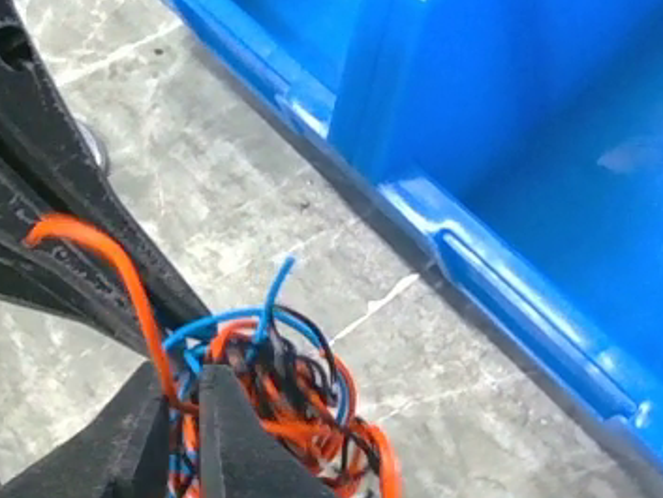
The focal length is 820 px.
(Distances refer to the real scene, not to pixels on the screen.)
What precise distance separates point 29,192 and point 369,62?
0.386ft

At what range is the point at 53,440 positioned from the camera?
0.324ft

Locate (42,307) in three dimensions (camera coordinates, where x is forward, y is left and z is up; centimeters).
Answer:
(19.5, 7.2, -1.4)

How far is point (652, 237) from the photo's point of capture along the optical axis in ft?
0.972

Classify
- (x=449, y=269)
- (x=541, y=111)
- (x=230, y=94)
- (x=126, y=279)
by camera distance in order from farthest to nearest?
(x=230, y=94)
(x=541, y=111)
(x=449, y=269)
(x=126, y=279)

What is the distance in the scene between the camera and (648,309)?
288 millimetres

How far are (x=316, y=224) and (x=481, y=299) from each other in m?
0.084

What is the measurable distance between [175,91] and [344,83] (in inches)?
5.51

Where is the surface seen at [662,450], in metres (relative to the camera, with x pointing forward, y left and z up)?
(0.223, -0.084, -0.052)

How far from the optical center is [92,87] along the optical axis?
389mm

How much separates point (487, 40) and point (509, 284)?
7.3 cm

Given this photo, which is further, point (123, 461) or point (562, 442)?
point (562, 442)

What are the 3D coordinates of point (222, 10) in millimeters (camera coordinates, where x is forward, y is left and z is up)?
(313, 43, 91)

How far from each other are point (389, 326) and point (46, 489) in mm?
233

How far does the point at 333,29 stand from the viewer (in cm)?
36.1

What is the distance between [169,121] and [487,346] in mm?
174

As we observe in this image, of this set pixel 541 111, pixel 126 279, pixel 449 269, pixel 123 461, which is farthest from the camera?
pixel 541 111

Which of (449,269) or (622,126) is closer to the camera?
(449,269)

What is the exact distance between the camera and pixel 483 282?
25.5cm

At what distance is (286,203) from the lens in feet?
1.114

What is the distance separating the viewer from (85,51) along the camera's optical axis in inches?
15.67

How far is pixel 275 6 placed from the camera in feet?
1.223

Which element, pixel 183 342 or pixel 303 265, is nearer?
pixel 183 342
